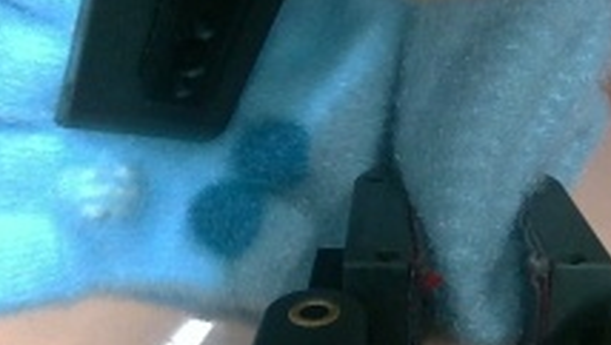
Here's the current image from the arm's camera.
(1) Estimate the distance from the camera to the spot at pixel x=158, y=12.
Solution: 85mm.
(2) Quick one: depth of the blue fuzzy glove seen at x=261, y=161?
Solution: I'd say 105mm.
(3) What's the distance from my viewpoint to the spot at pixel x=141, y=78?
Solution: Depth: 91mm.
